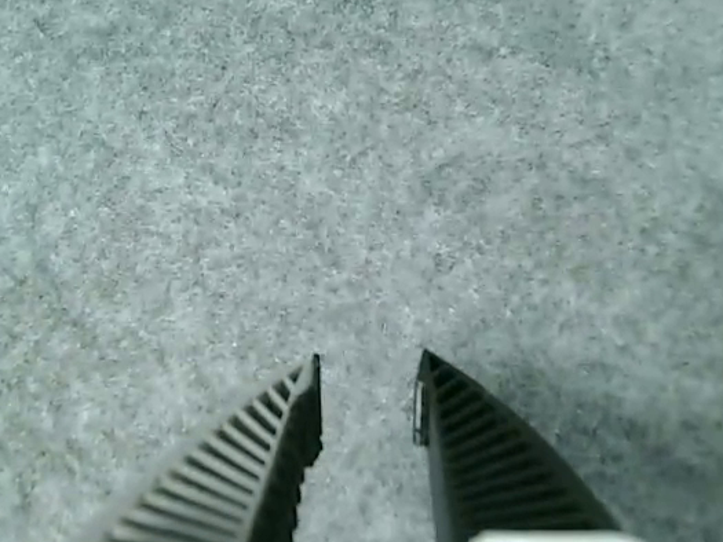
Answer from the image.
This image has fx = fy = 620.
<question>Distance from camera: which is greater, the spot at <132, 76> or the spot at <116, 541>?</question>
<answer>the spot at <132, 76></answer>
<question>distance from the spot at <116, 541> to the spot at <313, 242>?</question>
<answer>10.3 cm</answer>
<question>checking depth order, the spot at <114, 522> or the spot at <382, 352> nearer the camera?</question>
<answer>the spot at <114, 522></answer>
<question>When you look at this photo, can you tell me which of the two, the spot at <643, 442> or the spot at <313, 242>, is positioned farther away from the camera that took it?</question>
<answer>the spot at <313, 242></answer>
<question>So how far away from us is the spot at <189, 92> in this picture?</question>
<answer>19.1 cm</answer>
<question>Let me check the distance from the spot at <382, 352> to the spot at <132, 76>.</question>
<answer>11.7 cm</answer>
